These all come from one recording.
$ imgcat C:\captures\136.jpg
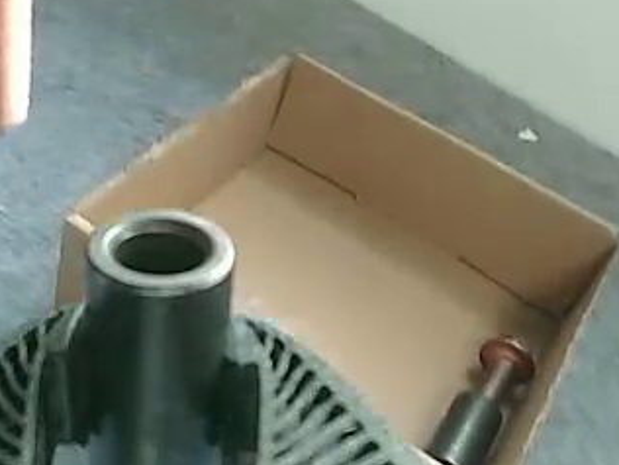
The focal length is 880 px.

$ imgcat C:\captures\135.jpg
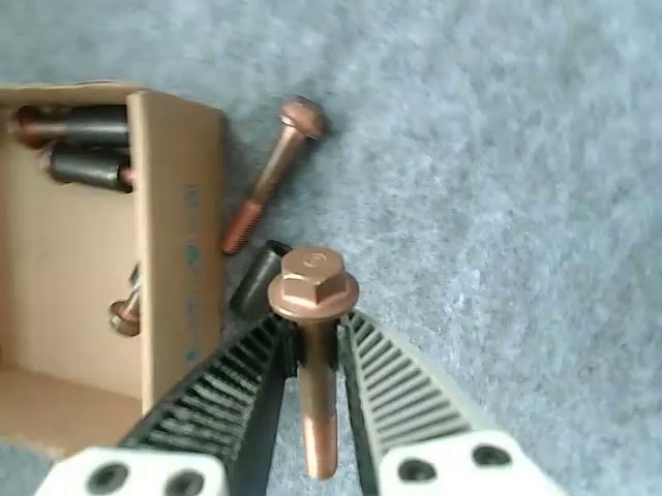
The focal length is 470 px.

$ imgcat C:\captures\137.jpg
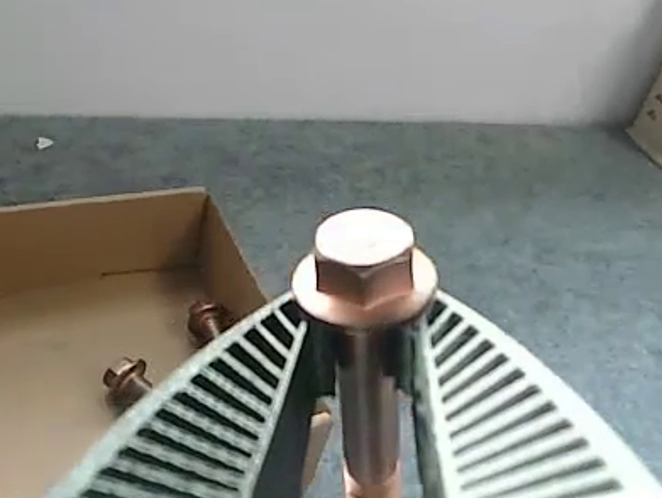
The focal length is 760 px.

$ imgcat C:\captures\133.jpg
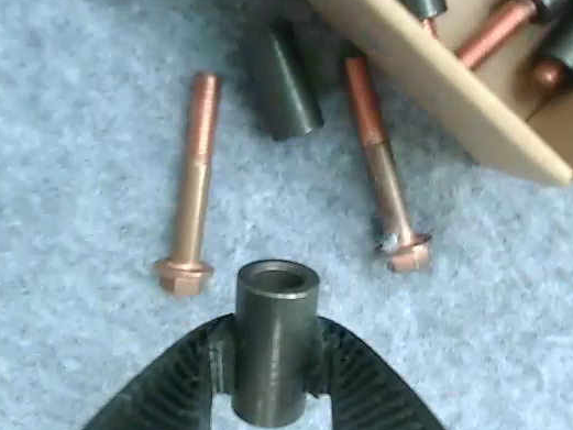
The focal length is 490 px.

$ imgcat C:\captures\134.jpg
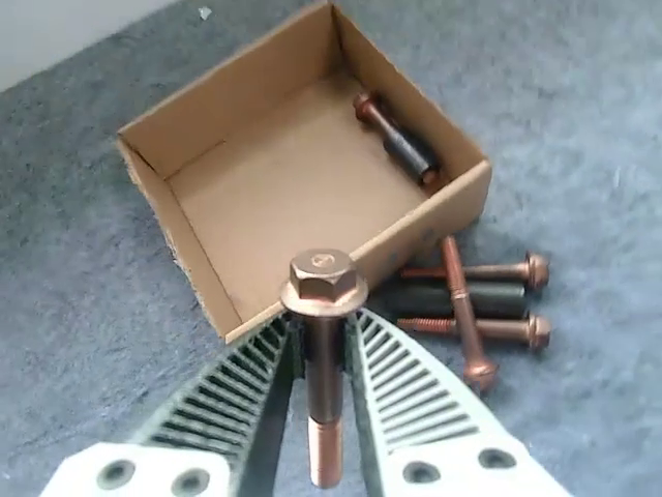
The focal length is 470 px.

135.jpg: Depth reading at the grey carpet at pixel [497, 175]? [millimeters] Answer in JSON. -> {"estimate_mm": 173}
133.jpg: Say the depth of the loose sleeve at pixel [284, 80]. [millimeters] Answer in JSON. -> {"estimate_mm": 154}
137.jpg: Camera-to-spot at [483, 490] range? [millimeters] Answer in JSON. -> {"estimate_mm": 87}
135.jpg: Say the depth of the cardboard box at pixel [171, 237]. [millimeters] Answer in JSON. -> {"estimate_mm": 177}
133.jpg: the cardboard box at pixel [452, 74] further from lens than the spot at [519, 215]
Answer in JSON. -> {"estimate": false}
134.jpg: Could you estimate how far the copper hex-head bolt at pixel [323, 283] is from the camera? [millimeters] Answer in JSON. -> {"estimate_mm": 116}
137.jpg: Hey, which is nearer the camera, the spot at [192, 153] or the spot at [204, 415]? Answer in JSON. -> {"estimate": "spot at [204, 415]"}
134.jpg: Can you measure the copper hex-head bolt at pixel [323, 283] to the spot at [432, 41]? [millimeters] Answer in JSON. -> {"estimate_mm": 264}
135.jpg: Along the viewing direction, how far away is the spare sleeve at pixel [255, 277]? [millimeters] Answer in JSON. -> {"estimate_mm": 196}
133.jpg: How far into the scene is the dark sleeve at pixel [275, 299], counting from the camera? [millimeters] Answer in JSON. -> {"estimate_mm": 104}
